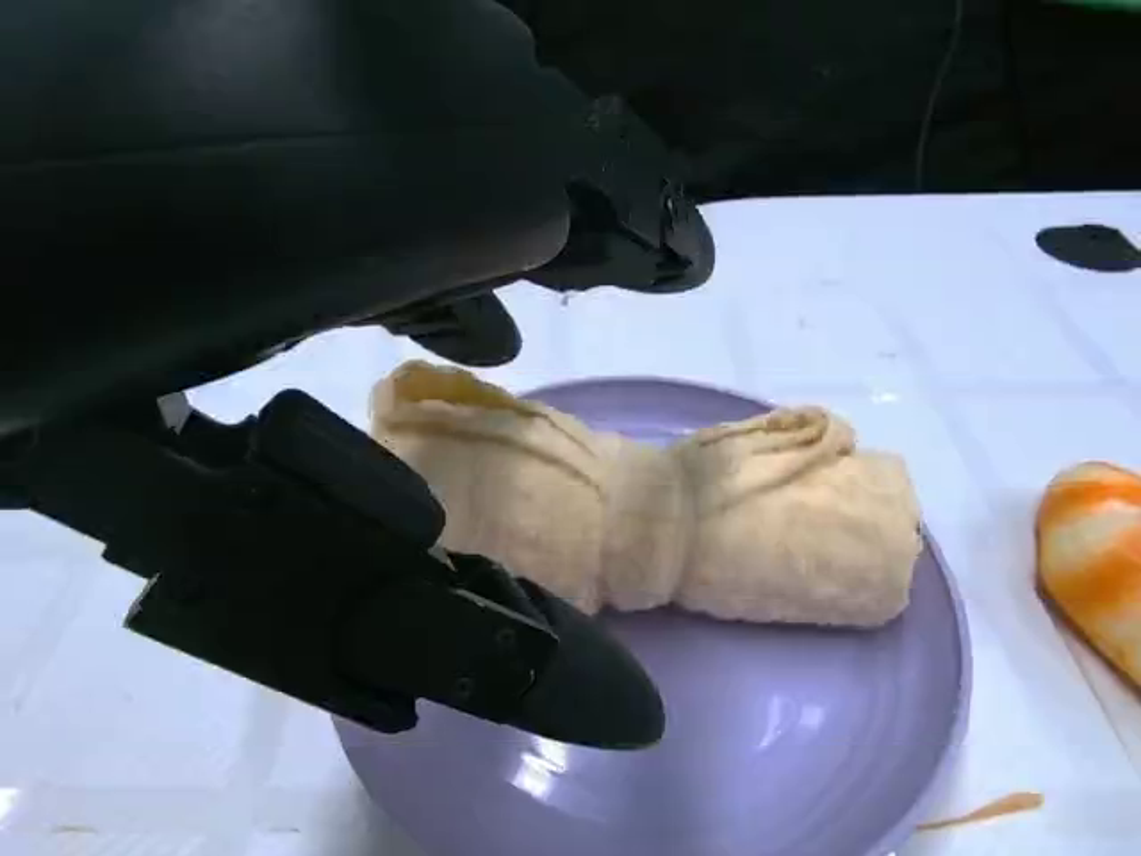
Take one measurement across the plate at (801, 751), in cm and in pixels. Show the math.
True size ≈ 15.5 cm
Opposite edges: (394, 818), (968, 681)
Apparent size = √((968 − 394)² + (818 − 681)²) = 590 px
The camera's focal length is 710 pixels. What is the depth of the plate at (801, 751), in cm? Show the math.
Distance = focal length × true size ÷ apparent size = 710 × 15.5 ÷ 590 = 18.7 cm
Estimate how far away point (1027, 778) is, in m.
0.194
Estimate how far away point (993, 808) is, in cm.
18.9
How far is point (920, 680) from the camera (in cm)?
20.2
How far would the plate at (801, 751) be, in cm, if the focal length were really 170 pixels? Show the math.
Distance = focal length × true size ÷ apparent size = 170 × 15.5 ÷ 590 = 4.5 cm
